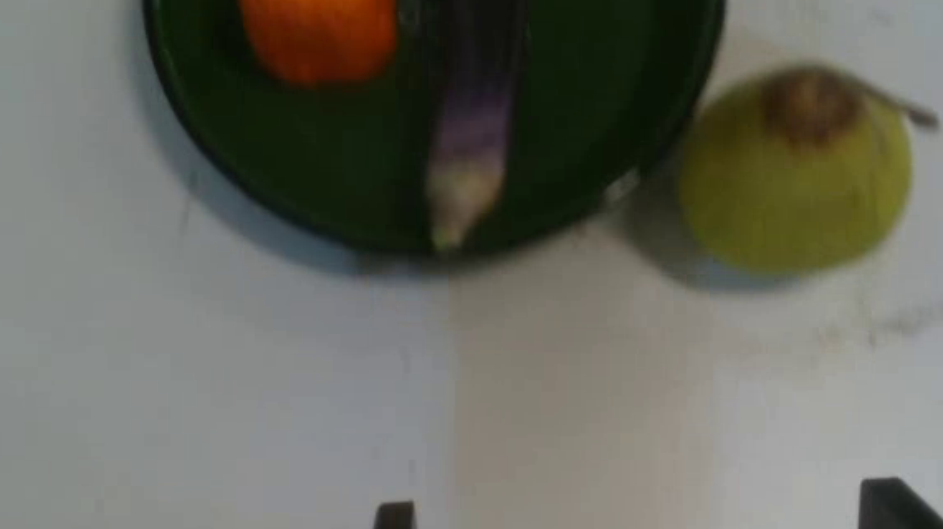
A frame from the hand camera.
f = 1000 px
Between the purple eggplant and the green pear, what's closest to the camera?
green pear
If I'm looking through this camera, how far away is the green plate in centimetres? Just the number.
40.0
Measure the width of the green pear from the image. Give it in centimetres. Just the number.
7.6
